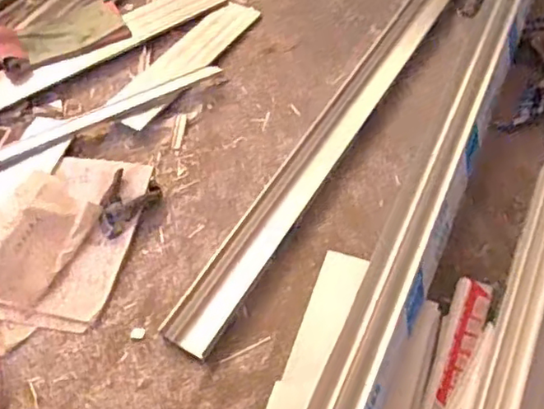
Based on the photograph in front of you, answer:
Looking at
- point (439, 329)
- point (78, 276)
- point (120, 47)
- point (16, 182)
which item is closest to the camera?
point (439, 329)

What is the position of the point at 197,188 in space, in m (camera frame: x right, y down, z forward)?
(-0.119, -0.026, 0.980)

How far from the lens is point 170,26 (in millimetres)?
1195

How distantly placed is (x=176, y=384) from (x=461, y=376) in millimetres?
359

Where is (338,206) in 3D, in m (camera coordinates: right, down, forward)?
(0.102, 0.003, 0.938)

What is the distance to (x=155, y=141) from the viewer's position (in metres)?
1.046

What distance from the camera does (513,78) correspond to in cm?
104.1

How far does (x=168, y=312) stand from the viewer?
0.861 meters

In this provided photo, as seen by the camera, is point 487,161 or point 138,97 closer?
point 487,161

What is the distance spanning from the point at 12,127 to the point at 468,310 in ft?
2.668

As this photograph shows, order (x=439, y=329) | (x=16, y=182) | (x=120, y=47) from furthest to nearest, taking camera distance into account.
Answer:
(x=120, y=47) → (x=16, y=182) → (x=439, y=329)

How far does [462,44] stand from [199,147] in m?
0.496

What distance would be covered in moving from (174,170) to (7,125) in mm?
322

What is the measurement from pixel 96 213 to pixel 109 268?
0.092 m

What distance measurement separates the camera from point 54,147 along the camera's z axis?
102.3 cm

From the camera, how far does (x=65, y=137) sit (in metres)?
1.044

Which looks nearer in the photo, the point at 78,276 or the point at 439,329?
the point at 439,329

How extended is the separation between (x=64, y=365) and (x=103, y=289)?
120mm

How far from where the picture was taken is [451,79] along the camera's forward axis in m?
1.009

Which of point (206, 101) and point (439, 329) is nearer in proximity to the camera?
point (439, 329)

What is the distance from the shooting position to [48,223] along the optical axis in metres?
0.918

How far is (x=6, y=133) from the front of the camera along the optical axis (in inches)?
42.08

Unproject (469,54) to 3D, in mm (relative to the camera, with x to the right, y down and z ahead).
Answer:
(331, -252, 1026)
